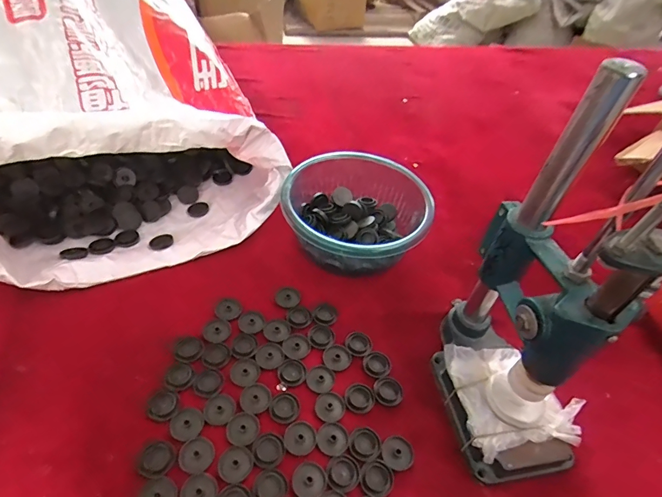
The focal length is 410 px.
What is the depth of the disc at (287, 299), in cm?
54.4
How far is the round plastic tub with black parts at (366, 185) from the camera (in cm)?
60.1
